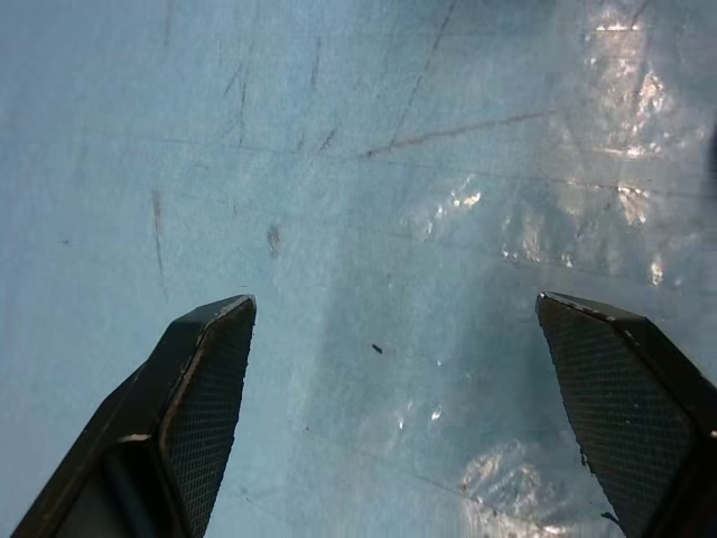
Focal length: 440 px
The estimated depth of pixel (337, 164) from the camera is 15.7 cm.
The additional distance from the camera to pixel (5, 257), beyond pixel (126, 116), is 3.3 cm.
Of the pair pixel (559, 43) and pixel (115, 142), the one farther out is pixel (115, 142).
